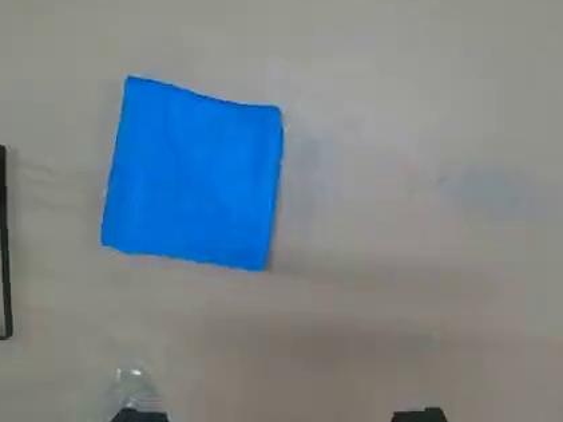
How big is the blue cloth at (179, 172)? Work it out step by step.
True size: about 18.1 cm
Edges: (113, 161), (276, 189)
Apparent size = sqrt((276 - 113)^2 + (189 - 161)^2) = 165 px
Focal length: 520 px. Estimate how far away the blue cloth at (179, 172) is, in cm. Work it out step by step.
Depth = focal length * true size / apparent size = 520 * 18.1 / 165 = 57.0 cm
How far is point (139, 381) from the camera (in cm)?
62.8
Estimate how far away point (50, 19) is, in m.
0.560
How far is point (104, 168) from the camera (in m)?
0.587
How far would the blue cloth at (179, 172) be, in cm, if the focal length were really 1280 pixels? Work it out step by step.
Depth = focal length * true size / apparent size = 1280 * 18.1 / 165 = 140.4 cm
